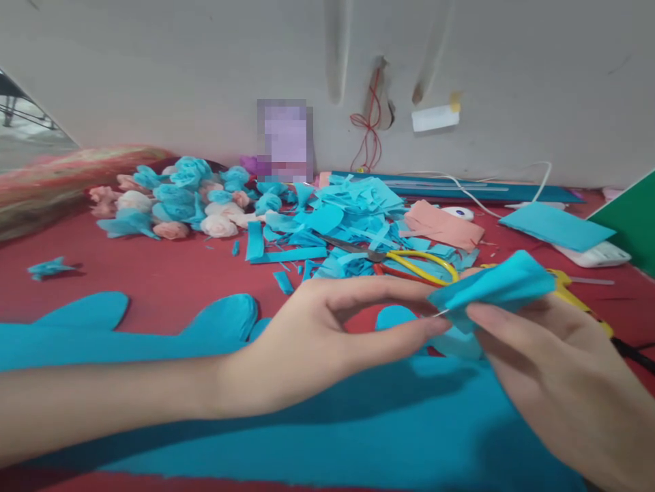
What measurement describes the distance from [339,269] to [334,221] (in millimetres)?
100

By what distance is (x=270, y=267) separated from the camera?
27.2cm

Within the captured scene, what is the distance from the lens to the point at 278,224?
0.32m

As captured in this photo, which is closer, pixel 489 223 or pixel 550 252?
pixel 550 252

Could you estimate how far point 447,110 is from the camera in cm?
32.2

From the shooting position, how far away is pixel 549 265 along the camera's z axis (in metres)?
0.26

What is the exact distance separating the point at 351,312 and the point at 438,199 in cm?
36.0

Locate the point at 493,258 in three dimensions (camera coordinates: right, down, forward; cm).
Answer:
(23.7, 2.5, 27.5)

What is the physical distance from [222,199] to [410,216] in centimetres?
26.7

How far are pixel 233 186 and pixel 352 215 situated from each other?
17.9 centimetres

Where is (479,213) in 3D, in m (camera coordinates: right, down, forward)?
(0.284, -0.082, 0.362)

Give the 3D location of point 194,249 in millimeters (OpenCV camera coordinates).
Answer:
(-164, 5, 300)

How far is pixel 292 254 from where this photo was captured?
281 mm

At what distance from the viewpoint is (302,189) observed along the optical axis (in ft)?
1.19

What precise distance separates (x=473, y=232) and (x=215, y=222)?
36.7cm

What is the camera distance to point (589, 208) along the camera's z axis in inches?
14.83

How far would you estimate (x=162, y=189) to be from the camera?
0.29 meters

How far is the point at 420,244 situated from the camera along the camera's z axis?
292 millimetres

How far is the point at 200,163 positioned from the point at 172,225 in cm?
12.5
